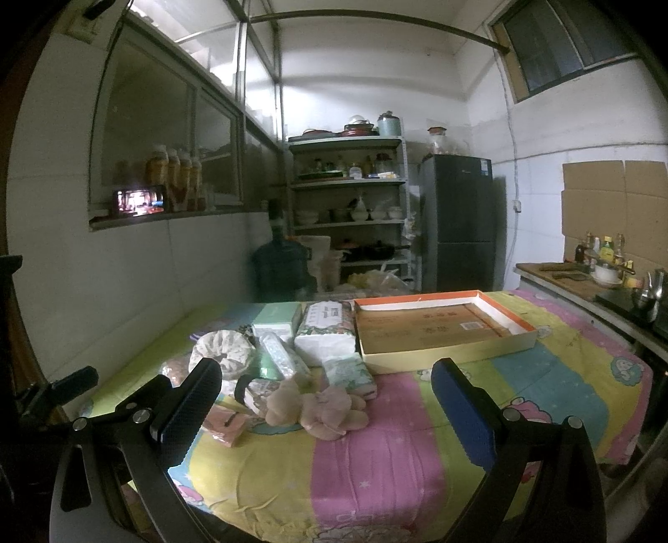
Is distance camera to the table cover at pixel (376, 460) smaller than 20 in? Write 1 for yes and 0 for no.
1

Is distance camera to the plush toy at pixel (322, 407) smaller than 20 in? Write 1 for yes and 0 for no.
1

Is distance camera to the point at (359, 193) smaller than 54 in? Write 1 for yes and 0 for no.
0

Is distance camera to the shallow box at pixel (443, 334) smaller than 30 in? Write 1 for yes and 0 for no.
1

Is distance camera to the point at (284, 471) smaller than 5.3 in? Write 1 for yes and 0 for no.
0

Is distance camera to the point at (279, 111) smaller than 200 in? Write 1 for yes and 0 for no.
1

